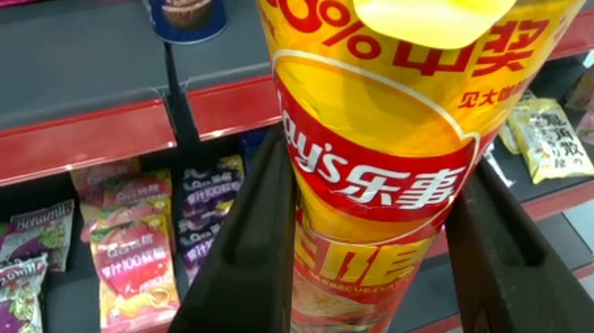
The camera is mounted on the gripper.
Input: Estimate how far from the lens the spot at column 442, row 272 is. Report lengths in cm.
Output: 107.5 centimetres.
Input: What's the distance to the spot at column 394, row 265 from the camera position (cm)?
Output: 10.7 centimetres.
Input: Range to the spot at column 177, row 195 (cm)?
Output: 76.5 centimetres.
